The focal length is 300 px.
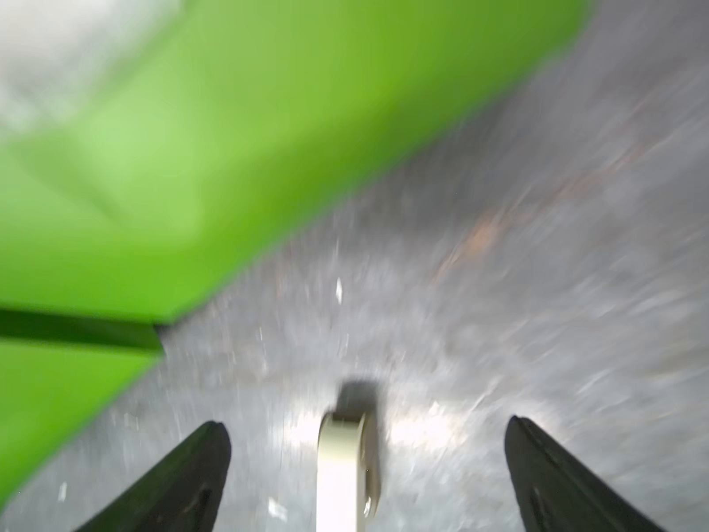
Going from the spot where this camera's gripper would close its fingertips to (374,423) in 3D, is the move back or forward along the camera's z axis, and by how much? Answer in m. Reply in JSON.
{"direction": "forward", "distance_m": 0.083}

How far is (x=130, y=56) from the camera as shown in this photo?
71mm

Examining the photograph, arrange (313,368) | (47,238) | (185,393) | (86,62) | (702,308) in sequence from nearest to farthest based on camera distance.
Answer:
(86,62) → (47,238) → (702,308) → (313,368) → (185,393)

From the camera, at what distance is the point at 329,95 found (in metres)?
0.088

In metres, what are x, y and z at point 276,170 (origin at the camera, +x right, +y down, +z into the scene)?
(-0.026, -0.031, 0.103)

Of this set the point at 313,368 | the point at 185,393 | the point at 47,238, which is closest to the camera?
the point at 47,238

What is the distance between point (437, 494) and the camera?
0.169 m

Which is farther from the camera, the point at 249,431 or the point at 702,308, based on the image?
the point at 249,431

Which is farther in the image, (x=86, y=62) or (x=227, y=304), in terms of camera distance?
(x=227, y=304)

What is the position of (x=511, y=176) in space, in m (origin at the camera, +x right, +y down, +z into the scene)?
(0.079, -0.042, 0.146)

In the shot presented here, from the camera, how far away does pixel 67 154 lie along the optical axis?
83mm

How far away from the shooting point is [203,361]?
0.216 m

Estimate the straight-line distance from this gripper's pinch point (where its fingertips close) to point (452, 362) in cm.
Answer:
8.2

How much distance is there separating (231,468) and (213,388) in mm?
55

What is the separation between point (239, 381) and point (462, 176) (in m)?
0.188

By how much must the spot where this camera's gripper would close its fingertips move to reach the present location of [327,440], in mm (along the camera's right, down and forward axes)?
(-20, 40, 72)

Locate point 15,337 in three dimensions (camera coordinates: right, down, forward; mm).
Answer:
(-143, 28, 131)

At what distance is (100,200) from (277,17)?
0.242ft

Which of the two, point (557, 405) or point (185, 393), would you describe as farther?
point (185, 393)

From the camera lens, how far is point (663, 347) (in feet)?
0.429

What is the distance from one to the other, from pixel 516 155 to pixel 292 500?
23.9 cm

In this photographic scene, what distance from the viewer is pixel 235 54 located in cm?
7.5

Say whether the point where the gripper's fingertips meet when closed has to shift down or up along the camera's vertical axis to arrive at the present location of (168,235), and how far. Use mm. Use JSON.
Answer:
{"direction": "up", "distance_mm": 61}

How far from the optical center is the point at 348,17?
75 mm

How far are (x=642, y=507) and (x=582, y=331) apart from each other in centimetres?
8.4

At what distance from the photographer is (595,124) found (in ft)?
0.436

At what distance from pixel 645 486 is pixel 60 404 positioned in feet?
1.012
